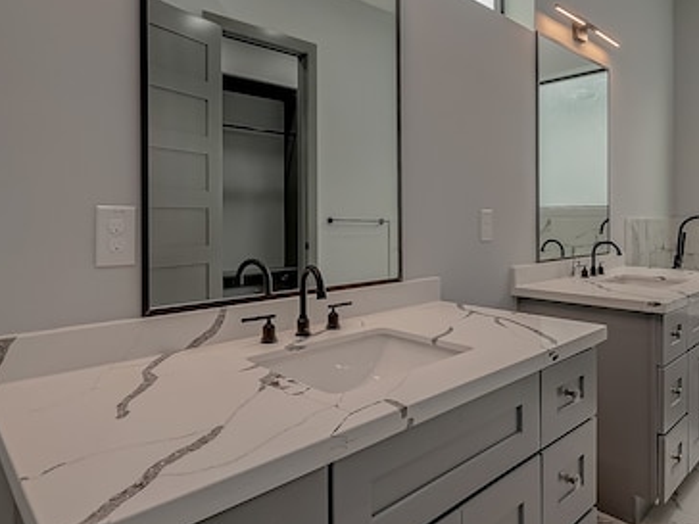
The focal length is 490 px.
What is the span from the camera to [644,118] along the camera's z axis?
306 cm

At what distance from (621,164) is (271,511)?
2.86 m

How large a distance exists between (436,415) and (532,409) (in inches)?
14.7

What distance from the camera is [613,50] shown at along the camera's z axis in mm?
2688

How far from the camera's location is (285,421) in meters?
0.72

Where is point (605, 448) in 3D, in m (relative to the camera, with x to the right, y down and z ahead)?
(0.97, 0.69, 1.94)

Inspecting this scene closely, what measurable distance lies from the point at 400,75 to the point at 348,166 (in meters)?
0.38

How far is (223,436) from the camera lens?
68 cm

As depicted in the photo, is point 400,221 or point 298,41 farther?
point 400,221

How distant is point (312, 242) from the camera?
1361 mm

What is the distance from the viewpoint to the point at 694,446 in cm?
210

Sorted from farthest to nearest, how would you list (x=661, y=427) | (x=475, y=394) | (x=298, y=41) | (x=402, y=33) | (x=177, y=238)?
(x=661, y=427) > (x=402, y=33) > (x=298, y=41) > (x=177, y=238) > (x=475, y=394)

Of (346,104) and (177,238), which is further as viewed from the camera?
(346,104)

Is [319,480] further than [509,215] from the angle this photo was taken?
No

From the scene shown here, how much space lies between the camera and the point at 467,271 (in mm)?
1853

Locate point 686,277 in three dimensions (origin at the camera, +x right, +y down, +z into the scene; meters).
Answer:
(1.64, 0.06, 2.42)

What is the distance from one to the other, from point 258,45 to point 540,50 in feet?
4.94

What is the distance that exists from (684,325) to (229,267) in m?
1.76

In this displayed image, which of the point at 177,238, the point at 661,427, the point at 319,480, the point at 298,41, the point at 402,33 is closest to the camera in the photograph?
the point at 319,480

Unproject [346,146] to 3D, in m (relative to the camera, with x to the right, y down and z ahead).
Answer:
(-0.01, -0.35, 1.43)

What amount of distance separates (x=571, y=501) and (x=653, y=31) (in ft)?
10.4

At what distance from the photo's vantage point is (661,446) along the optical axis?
5.99 feet

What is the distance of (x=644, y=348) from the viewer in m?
1.78
